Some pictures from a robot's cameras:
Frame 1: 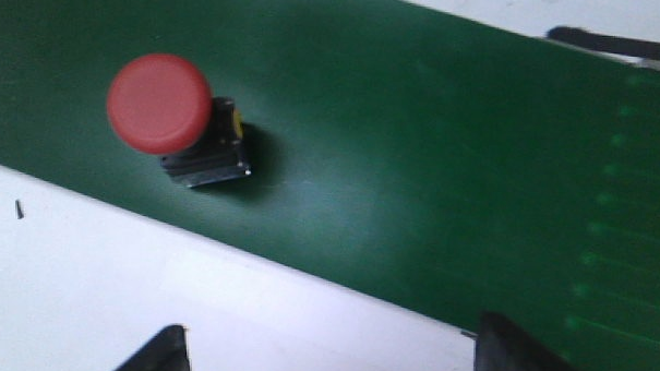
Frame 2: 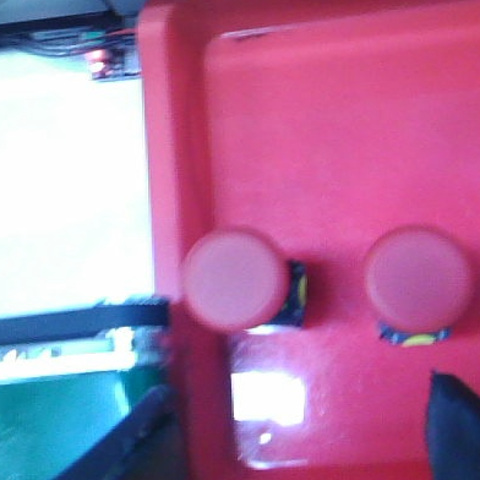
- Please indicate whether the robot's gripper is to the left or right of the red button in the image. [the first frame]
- right
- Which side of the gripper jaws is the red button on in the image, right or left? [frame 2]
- right
